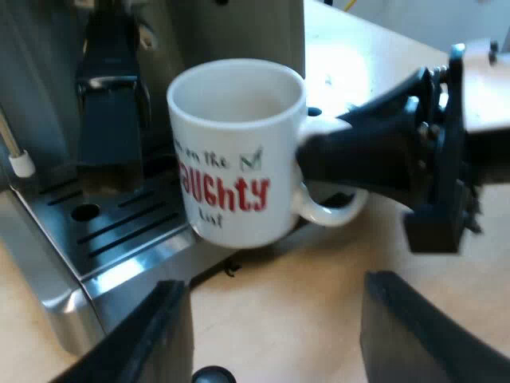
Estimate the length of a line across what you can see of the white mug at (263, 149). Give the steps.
Physical size ≈ 11.5 cm
Opposite edges: (240, 59), (285, 234)
Apparent size = √((285 - 240)² + (234 - 59)²) = 181 px
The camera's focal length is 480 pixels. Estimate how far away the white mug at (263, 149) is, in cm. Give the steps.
Depth = focal length · physical size / apparent size = 480 · 11.5 / 181 = 30.5 cm
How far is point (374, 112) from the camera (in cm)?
26.0
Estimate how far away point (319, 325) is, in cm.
33.8
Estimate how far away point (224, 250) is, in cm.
34.6
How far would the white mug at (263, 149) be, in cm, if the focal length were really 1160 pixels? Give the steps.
Depth = focal length · physical size / apparent size = 1160 · 11.5 / 181 = 73.7 cm
